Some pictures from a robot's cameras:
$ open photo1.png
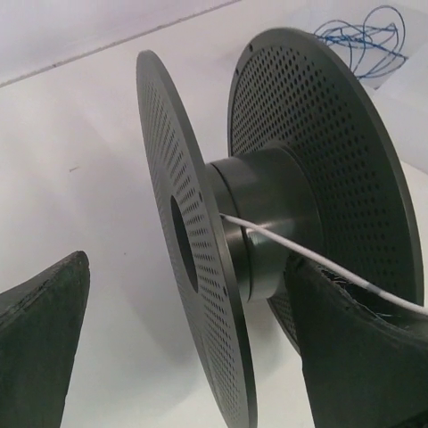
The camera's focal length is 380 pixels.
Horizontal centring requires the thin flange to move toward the left.
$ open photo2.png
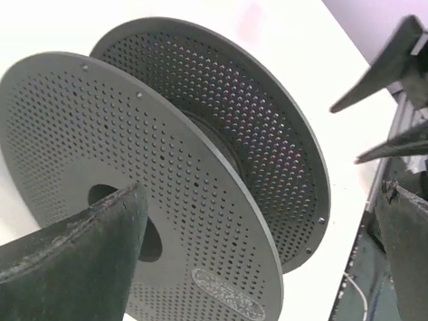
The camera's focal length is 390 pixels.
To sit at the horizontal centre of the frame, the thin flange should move right.
